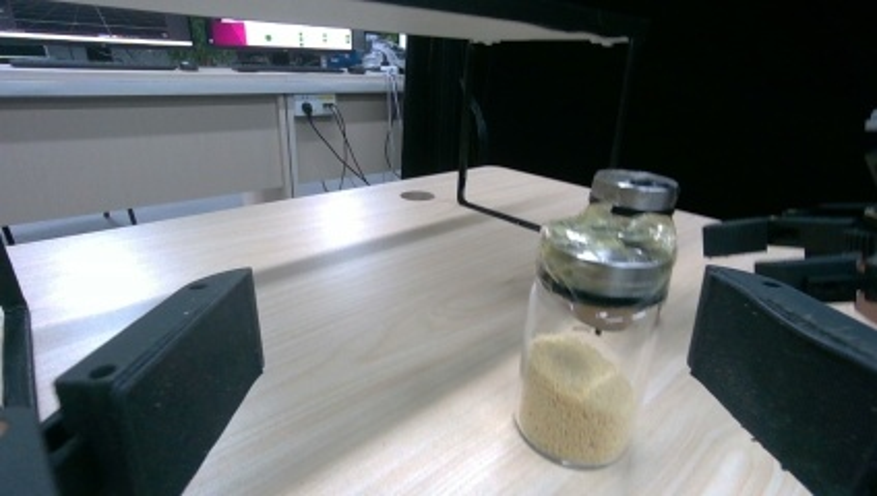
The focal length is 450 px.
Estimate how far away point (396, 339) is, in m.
0.30
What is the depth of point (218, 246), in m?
0.44
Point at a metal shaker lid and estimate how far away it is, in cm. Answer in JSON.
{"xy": [638, 191], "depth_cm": 28.2}
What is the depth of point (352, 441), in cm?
22.1
